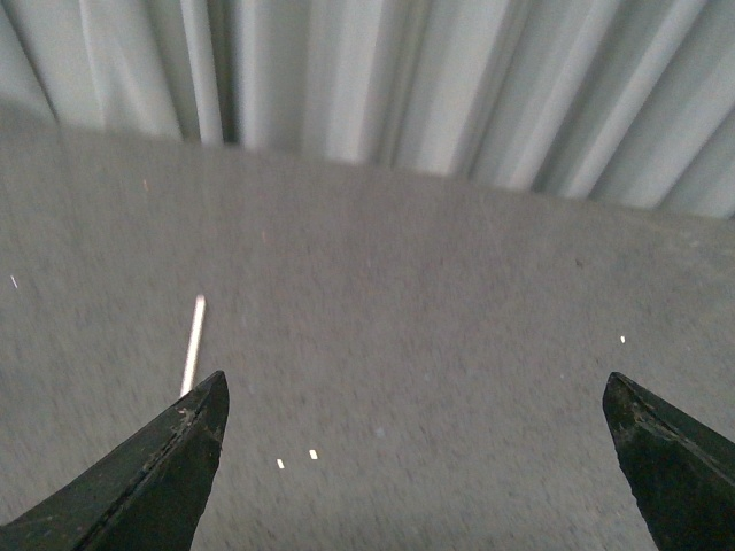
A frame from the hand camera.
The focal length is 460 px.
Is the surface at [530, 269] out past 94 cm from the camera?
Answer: No
